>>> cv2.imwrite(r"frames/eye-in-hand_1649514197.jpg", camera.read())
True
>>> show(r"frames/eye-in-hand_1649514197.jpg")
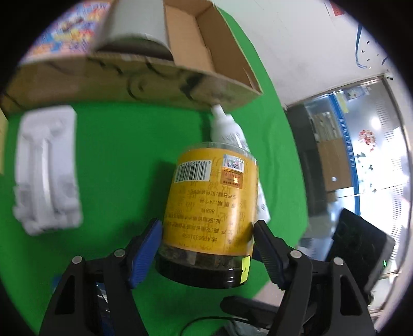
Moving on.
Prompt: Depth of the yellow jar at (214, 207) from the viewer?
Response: Approx. 10.8 cm

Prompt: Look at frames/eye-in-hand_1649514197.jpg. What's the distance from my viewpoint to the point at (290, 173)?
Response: Approx. 42.5 cm

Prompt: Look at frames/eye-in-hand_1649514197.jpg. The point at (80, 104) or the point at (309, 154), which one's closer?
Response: The point at (80, 104)

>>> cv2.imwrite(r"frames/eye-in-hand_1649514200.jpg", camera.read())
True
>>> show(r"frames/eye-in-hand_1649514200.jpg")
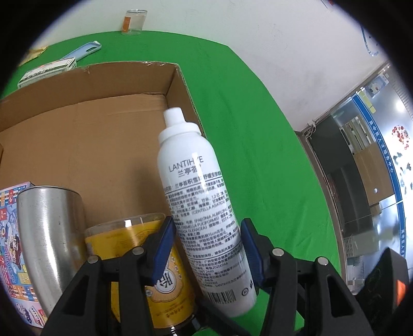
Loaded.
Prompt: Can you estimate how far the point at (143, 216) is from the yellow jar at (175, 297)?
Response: Approx. 6.5 cm

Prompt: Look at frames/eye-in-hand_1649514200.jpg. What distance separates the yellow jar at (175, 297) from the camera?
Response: Approx. 9.2 cm

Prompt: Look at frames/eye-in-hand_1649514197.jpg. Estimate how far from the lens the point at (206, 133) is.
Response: Approx. 21.8 cm

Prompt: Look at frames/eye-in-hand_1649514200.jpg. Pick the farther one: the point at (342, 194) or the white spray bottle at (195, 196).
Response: The point at (342, 194)

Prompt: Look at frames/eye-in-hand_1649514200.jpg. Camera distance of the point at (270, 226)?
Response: Approx. 25.6 cm

